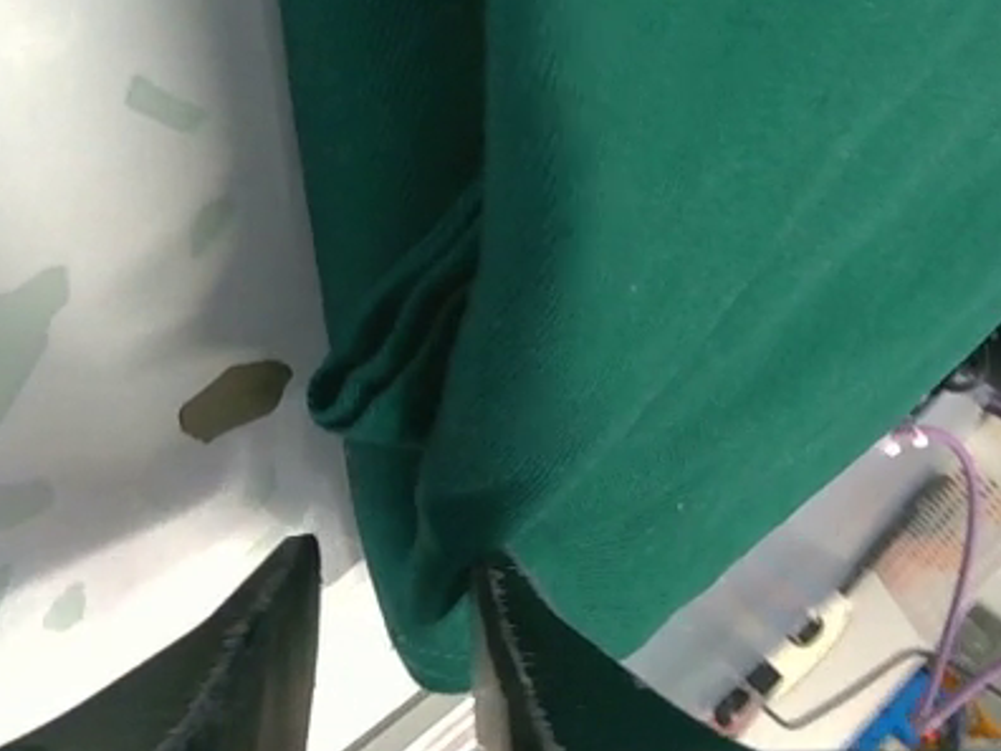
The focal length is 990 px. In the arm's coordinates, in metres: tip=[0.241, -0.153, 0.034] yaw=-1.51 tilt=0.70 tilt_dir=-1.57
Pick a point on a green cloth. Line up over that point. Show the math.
Green cloth: at (719, 84)
Spot straight below the gripper: (360, 506)
Offset right in the image ≈ 0.054 m
Offset up in the image ≈ 0.057 m
Image right, in the arm's axes = (cos(yaw), sin(yaw)) = (cos(-1.51), sin(-1.51)) = (0.061, -0.998)
Image up, in the arm's axes = (-sin(yaw), cos(yaw)) = (0.998, 0.061)
Move = offset right · image right + offset up · image up = 0.054 · (0.061, -0.998) + 0.057 · (0.998, 0.061) = (0.060, -0.050) m
Target = tip + move = (0.241, -0.153) + (0.060, -0.050) = (0.301, -0.203) m
Length of the move = √(0.060² + (-0.050)²) = 0.078 m
Lined up to begin with (within 0.02 m)? 0.078 ≥ 0.02, so no
